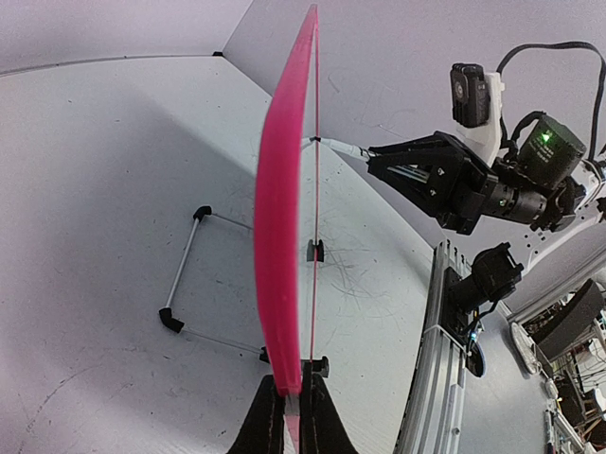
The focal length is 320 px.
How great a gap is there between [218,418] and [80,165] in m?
0.297

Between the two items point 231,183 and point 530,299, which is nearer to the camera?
point 231,183

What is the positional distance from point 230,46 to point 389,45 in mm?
410

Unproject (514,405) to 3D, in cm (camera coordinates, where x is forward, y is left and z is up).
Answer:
(48.8, -45.9, -38.5)

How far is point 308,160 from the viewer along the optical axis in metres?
0.608

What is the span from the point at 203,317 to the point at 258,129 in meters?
0.398

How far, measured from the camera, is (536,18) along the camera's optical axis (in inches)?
17.26

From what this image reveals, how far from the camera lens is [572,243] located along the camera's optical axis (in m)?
0.598

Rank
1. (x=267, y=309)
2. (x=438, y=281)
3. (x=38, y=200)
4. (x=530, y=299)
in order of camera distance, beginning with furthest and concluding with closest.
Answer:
(x=530, y=299) > (x=438, y=281) > (x=38, y=200) > (x=267, y=309)

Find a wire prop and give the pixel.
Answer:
[170, 321]

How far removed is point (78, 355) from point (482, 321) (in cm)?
74.2

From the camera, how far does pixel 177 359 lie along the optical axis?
24.6 cm

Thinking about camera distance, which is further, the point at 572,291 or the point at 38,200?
the point at 572,291

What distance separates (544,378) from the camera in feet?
2.181

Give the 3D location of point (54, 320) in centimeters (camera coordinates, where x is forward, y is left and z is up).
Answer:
(20.0, 19.3, -7.9)

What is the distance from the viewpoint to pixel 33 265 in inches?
8.39

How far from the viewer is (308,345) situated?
335 mm

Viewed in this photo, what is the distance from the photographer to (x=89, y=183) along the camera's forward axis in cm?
30.0
